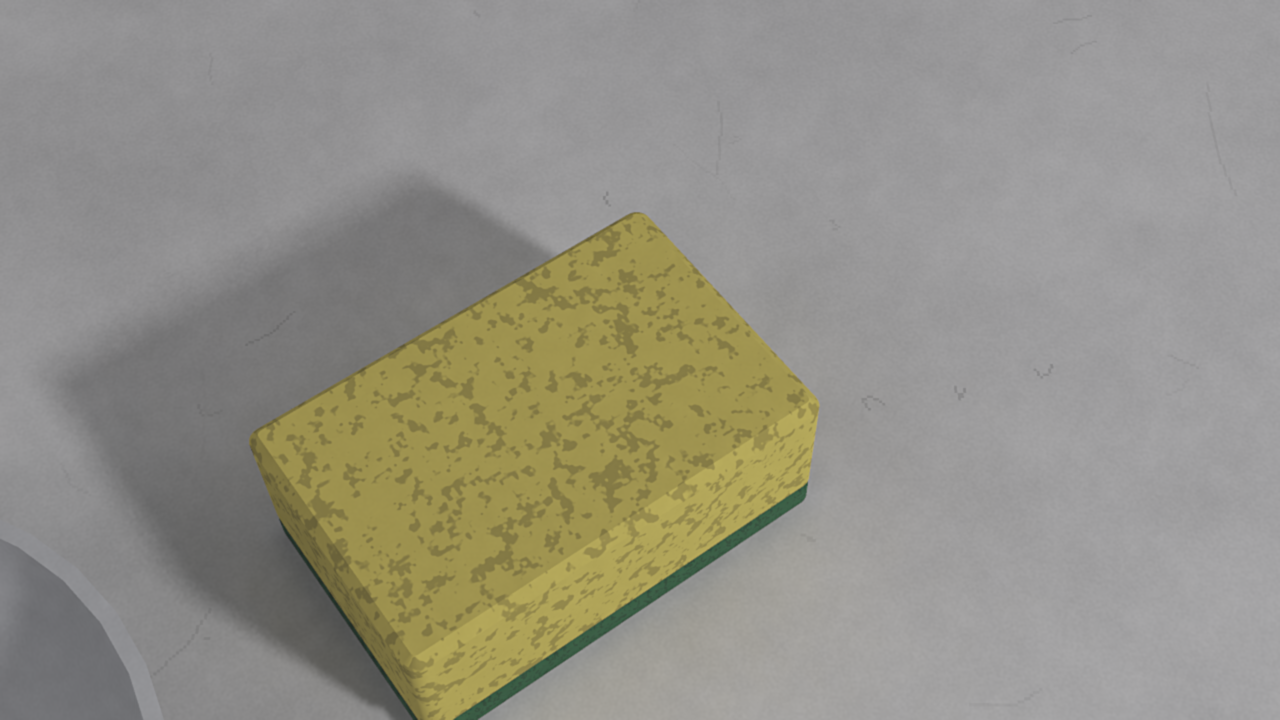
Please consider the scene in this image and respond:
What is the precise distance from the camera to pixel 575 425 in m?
0.302

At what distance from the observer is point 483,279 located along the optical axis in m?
0.364

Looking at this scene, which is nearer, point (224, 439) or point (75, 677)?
point (75, 677)

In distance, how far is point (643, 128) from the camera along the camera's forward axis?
38.7 centimetres

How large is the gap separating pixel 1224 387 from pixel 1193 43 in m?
0.096

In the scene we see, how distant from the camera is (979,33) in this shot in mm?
402

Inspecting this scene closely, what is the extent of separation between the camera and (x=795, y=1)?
1.339ft

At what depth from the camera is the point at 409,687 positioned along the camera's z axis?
0.288 m

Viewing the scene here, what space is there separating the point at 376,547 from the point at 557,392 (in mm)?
43

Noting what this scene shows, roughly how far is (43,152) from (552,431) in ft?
0.515

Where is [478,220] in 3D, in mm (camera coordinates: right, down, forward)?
(-35, -31, 373)

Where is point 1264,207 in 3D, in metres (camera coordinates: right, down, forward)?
(0.136, -0.033, 0.373)

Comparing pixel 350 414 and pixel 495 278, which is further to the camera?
pixel 495 278

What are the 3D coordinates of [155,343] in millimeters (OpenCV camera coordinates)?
(-101, -3, 356)

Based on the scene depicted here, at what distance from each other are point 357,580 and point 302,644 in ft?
0.128

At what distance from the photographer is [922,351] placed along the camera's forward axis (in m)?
0.353

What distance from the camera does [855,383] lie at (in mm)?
349

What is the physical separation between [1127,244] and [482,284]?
5.47 inches

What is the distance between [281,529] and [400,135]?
0.101 m

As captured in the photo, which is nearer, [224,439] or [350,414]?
[350,414]

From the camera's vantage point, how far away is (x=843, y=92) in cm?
39.2
